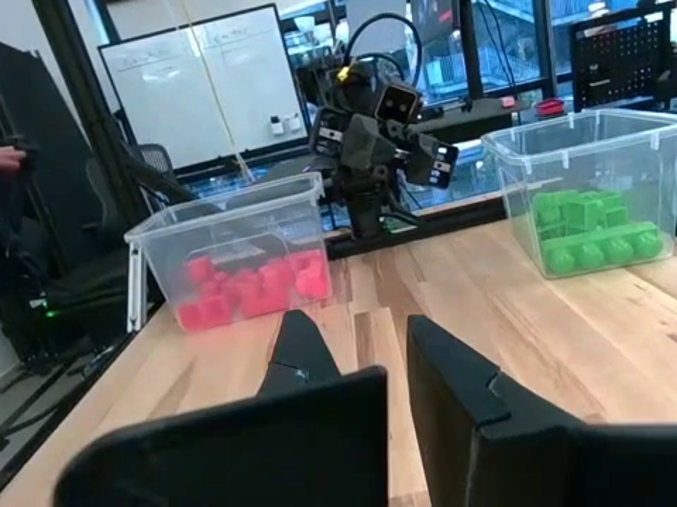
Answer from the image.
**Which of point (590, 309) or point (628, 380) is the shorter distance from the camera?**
point (628, 380)

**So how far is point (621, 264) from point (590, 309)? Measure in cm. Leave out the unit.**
10.1

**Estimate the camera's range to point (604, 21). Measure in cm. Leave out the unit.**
194.7

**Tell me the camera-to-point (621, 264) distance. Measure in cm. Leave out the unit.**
49.3

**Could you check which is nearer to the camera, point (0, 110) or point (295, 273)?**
point (295, 273)

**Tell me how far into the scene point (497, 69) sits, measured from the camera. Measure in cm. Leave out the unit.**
325.1

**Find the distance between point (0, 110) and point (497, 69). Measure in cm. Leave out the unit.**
301.6

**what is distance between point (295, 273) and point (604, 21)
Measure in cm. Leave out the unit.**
211.1

